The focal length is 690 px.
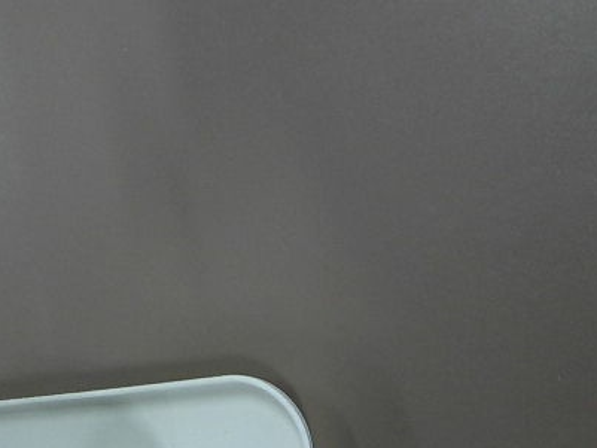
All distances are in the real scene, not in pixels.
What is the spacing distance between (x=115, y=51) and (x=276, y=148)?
10.5 centimetres

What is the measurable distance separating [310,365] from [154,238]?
0.100 metres

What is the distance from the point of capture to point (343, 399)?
302mm

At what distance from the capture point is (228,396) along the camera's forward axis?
0.318m

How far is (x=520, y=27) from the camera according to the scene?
11.23 inches

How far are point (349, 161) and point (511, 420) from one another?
128 millimetres

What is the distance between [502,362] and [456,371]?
0.019 m

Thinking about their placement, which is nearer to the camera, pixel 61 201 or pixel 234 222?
pixel 234 222

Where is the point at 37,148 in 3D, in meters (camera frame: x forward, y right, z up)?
(0.366, -0.139, 0.040)

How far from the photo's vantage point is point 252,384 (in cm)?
30.5

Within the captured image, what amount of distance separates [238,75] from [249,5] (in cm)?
3.4

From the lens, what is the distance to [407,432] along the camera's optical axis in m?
0.292

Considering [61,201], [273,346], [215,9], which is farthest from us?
[61,201]

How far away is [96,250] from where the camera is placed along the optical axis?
350 millimetres

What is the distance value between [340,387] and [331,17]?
167 millimetres

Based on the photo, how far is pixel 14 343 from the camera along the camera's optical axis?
1.195ft

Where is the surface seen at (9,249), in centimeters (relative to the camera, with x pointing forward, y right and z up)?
(36.9, -15.5, -1.4)

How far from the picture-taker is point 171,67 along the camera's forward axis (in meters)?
0.341

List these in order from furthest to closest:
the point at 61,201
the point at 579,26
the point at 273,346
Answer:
the point at 61,201
the point at 273,346
the point at 579,26

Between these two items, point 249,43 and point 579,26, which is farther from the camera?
point 249,43

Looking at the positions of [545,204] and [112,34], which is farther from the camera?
[112,34]

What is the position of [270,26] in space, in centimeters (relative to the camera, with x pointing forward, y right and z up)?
(32.4, -1.3, 9.3)

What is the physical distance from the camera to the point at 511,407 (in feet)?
0.912
